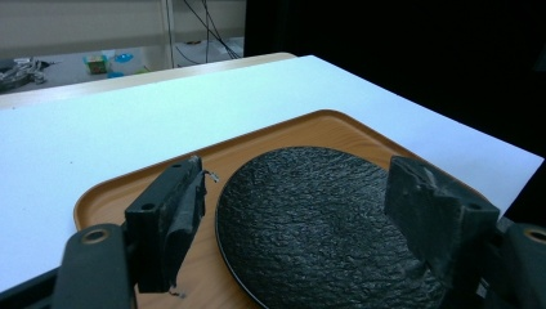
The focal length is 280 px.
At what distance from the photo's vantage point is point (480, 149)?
0.445 metres

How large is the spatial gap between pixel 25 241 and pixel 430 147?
1.645 feet

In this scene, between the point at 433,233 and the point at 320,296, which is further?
the point at 320,296

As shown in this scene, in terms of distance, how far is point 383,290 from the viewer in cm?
21.6

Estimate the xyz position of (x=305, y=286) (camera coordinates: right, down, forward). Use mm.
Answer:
(25, 100, 211)

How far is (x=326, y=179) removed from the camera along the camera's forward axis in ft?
1.017

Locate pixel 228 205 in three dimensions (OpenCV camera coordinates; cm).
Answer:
(-4.1, 4.6, 25.6)

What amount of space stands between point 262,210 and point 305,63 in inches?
19.08

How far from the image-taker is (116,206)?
0.879ft

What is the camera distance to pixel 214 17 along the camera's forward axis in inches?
59.46

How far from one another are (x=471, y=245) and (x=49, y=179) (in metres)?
0.354

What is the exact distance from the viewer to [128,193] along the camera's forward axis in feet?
0.925

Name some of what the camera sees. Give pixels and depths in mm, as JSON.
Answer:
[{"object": "tray", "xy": [271, 137], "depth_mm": 394}, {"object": "plate", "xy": [303, 258], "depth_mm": 233}]

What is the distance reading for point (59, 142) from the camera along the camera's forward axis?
0.332m

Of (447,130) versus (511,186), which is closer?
(511,186)

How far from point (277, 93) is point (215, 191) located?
0.893ft

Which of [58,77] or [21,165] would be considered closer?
[21,165]

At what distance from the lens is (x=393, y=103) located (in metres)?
0.547
